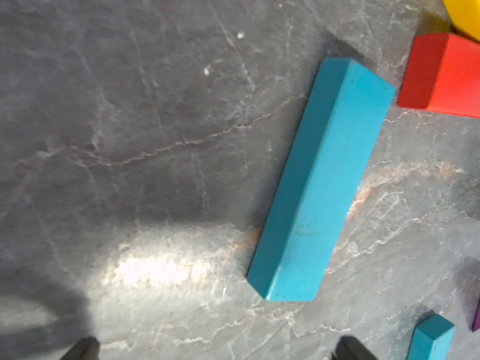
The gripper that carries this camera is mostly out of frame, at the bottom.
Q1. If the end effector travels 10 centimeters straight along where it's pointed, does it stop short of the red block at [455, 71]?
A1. Nope.

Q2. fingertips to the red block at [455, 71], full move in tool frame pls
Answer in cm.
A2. Go 11 centimeters right, 7 centimeters up and 8 centimeters forward.

